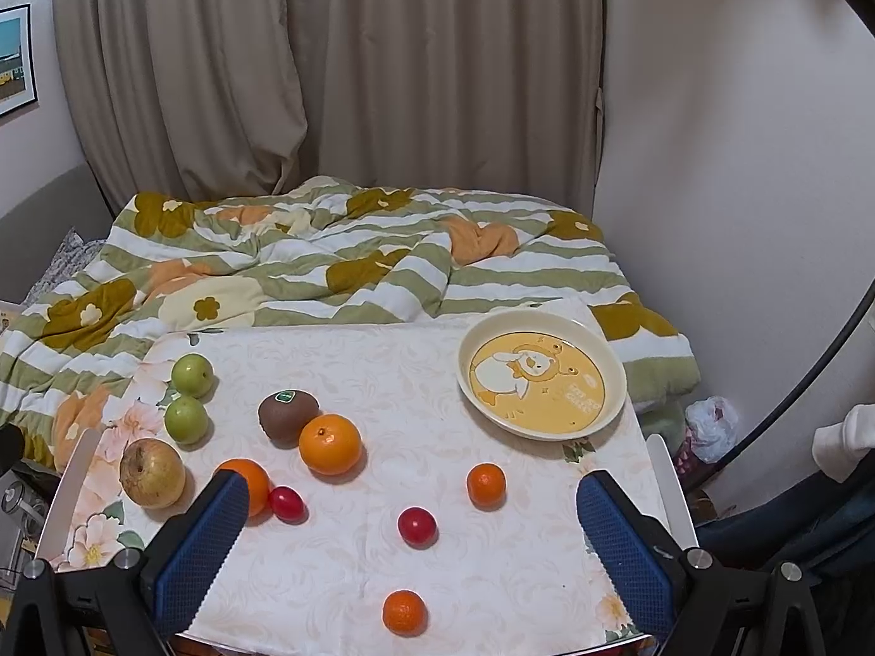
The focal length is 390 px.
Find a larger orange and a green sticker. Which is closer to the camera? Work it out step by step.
Larger orange: pixel (329, 444), depth: about 33.6 cm
Green sticker: pixel (285, 397), depth: about 37.7 cm
Depths: 33.6 < 37.7
Closer to the camera: larger orange
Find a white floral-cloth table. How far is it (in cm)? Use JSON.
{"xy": [474, 566], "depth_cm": 29.5}
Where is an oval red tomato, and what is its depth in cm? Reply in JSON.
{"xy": [287, 503], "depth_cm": 31.7}
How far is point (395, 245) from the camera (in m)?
1.001
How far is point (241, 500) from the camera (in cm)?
10.2
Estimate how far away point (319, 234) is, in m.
1.138
